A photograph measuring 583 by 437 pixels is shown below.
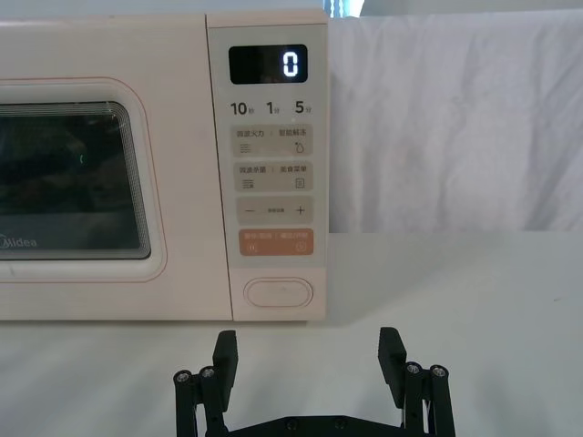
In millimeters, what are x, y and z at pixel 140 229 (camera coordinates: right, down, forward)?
(-120, 7, 286)

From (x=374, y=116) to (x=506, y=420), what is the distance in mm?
431

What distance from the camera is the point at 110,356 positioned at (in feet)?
0.949

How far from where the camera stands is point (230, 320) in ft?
1.015

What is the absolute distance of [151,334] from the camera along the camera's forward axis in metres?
0.315

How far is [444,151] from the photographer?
1.838ft

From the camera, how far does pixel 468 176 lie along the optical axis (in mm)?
570

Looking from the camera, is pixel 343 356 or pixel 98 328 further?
pixel 98 328

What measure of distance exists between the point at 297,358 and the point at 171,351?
0.340ft

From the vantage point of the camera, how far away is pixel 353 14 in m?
0.646

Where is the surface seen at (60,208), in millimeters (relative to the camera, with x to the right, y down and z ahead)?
(-183, -10, 283)

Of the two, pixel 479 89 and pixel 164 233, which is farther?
pixel 479 89

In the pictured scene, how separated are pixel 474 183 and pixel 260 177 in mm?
444

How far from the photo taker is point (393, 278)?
1.323 ft

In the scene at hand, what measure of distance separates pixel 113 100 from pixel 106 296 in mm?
163

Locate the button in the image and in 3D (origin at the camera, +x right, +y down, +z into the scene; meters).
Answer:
(280, 293), at (-0.009, 0.061, 0.298)

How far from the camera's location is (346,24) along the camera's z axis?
1.678 ft

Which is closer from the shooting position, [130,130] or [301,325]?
[130,130]
